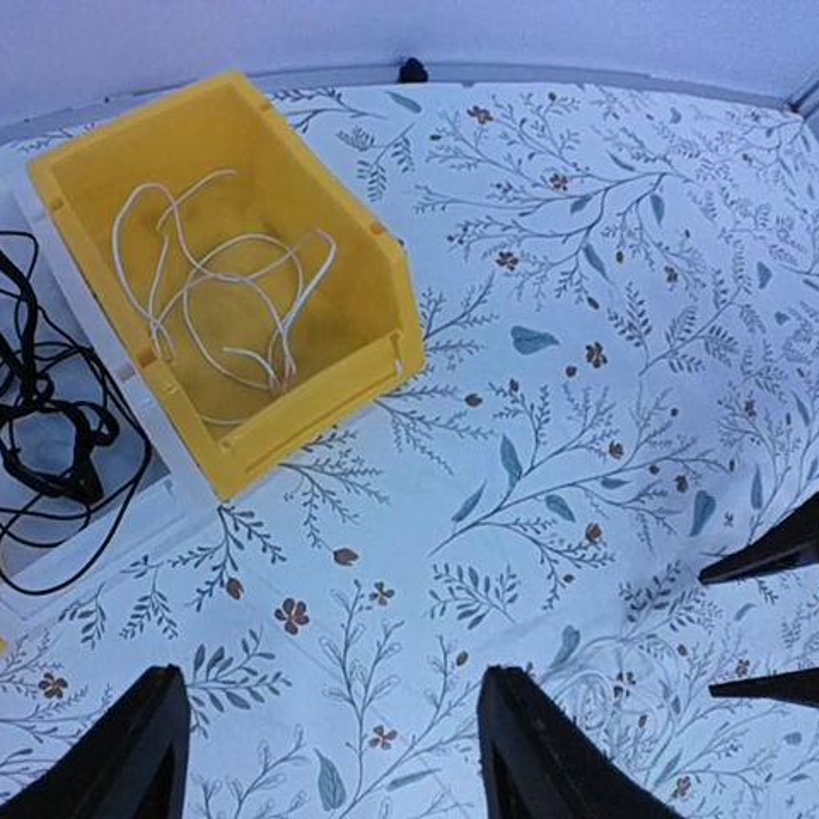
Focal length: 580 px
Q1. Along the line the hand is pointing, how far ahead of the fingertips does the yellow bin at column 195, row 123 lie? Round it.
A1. Approximately 10 inches

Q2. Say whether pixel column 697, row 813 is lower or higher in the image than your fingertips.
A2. Lower

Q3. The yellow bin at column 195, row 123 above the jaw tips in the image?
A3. Yes

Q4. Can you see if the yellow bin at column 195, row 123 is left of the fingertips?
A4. Yes

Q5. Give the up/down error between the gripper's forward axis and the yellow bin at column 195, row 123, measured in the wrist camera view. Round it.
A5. 4 inches up

